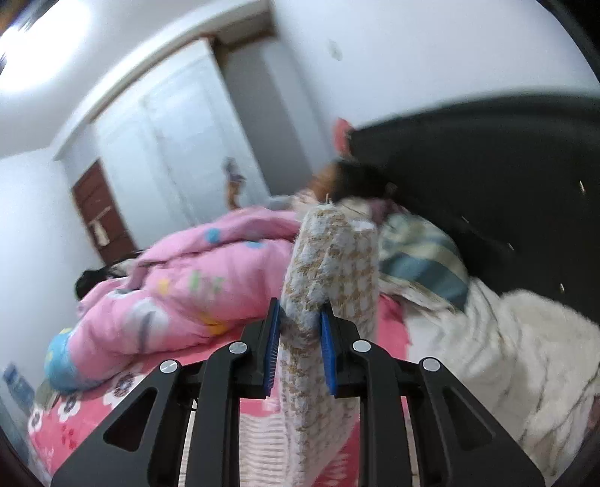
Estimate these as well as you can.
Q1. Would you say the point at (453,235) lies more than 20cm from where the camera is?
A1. yes

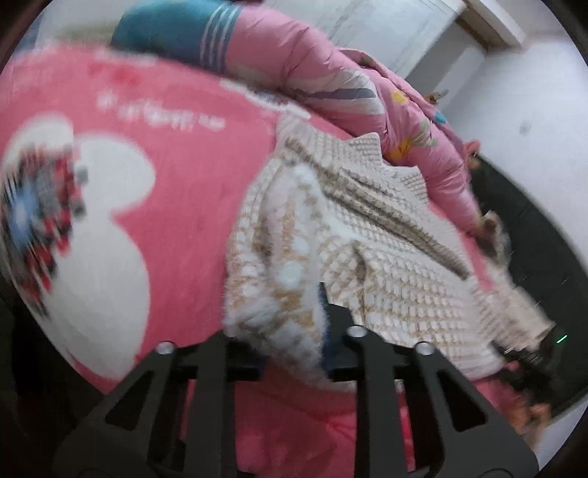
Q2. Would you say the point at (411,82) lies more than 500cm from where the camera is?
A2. no

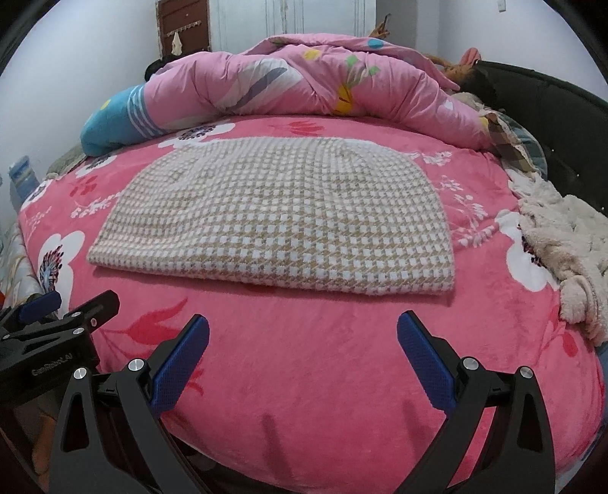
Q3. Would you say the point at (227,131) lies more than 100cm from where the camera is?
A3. no

